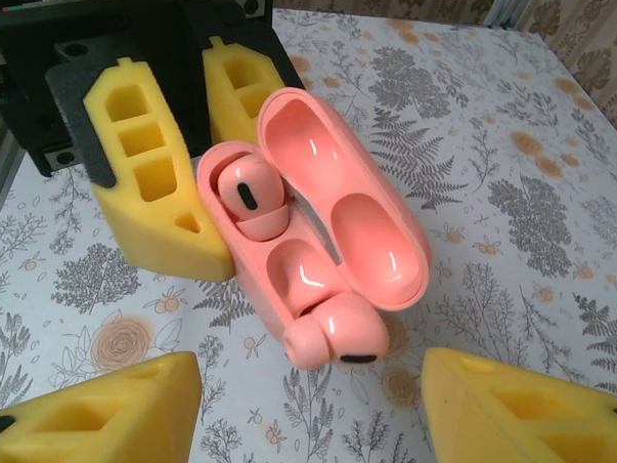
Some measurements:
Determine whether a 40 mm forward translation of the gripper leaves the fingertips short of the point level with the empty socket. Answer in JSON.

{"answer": false}

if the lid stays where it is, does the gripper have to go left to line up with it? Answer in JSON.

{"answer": false}

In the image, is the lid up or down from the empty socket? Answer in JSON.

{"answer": "up"}

